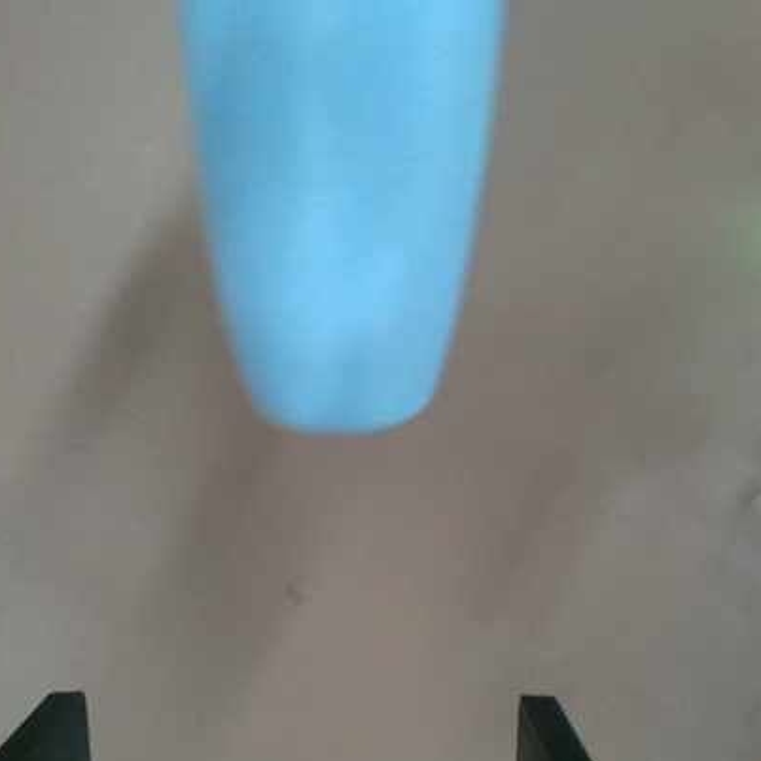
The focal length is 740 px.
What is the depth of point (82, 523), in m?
0.57
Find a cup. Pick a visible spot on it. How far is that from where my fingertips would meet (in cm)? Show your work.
Where the fingertips would meet: at (302, 739), depth ≈ 16.4 cm
Cup: at (337, 211), depth ≈ 24.0 cm
Ahead = object depth − fingertip depth = 24.0 − 16.4 = 7.6 cm
Right of the fingertips ≈ 0.7 cm
Down from the fingertips ≈ -14.5 cm
Straight-line distance = √(ahead² + right² + down²) = √(7.6² + 0.7² + (-14.5)²) = 16.4 cm
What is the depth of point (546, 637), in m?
0.67
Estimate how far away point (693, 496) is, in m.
0.70
